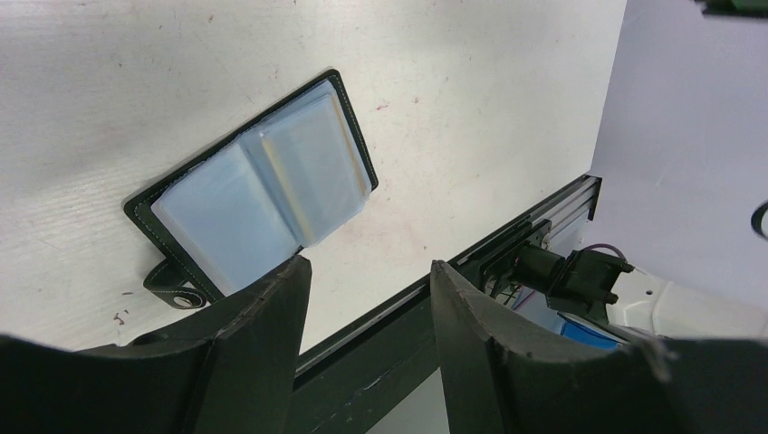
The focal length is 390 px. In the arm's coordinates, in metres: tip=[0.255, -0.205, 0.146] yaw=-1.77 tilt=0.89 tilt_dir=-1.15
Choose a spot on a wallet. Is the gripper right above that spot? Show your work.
Wallet: pixel (237, 204)
Spot straight below the gripper: (220, 185)
Gap right in the image ≈ 0.009 m
Gap up in the image ≈ -0.014 m
Image right, in the arm's axes = (cos(yaw), sin(yaw)) = (cos(-1.77), sin(-1.77)) = (-0.198, -0.980)
Image up, in the arm's axes = (-sin(yaw), cos(yaw)) = (0.980, -0.198)
Move = gap right × image right + gap up × image up = 0.009 × (-0.198, -0.980) + (-0.014) × (0.980, -0.198) = (-0.016, -0.006) m
Target = tip + move = (0.255, -0.205) + (-0.016, -0.006) = (0.239, -0.211) m
Length of the move = √((-0.016)² + (-0.006)²) = 0.017 m
Lined up (within 0.02 m)? 0.017 < 0.02, so yes
